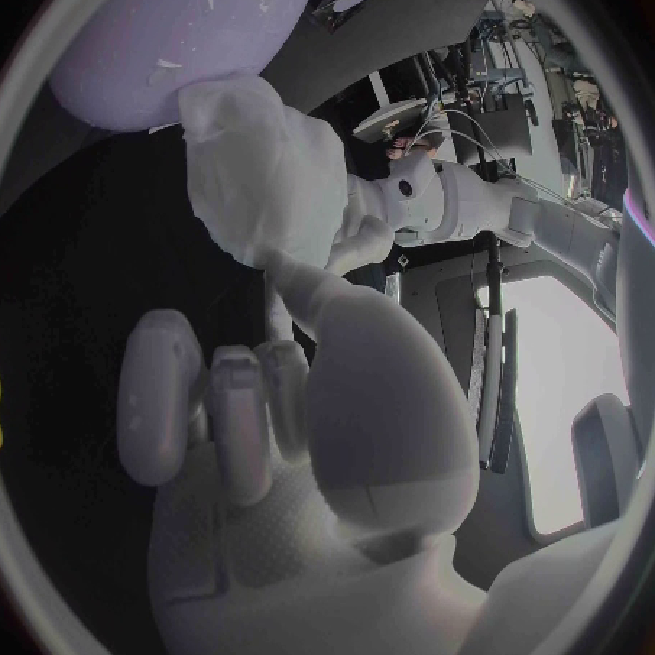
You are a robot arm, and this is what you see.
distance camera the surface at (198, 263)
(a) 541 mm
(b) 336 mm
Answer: a
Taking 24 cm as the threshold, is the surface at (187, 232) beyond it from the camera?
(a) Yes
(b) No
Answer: a
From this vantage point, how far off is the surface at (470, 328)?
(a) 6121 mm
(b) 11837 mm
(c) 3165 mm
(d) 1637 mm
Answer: d
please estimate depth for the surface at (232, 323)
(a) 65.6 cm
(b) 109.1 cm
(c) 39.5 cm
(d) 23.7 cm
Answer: a
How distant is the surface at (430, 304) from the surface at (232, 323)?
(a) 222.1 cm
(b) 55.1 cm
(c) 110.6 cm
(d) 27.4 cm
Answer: a
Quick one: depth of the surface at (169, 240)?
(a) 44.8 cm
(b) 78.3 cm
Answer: a
